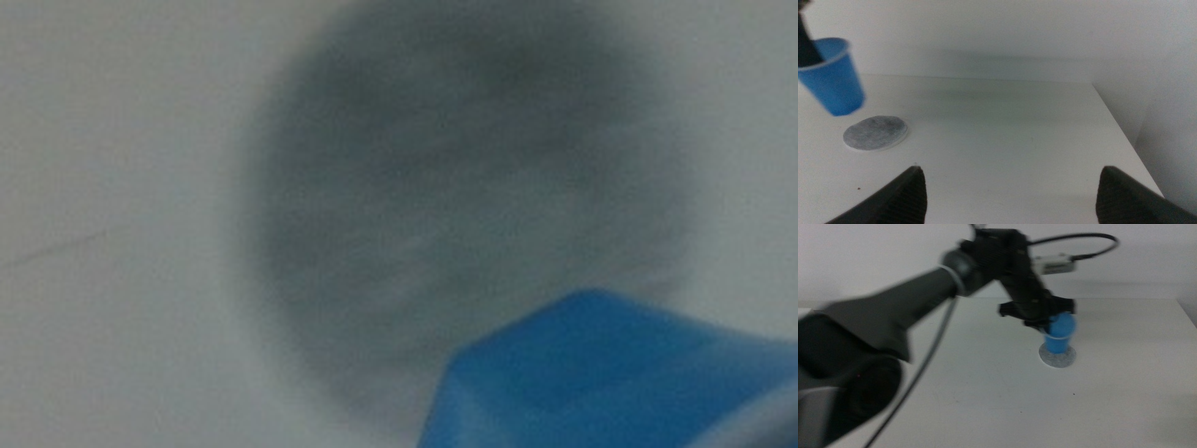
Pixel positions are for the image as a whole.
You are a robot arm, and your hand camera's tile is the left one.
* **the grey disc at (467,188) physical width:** 3.4 inches
